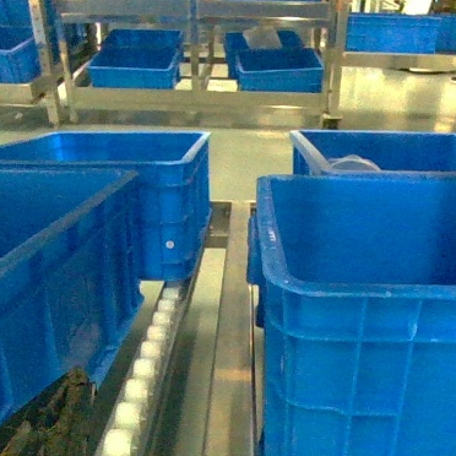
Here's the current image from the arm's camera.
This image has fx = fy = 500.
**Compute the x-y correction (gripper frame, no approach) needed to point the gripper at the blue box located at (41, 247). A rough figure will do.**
Left 15 cm; down 8 cm.

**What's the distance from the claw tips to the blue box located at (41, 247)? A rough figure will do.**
27 cm.

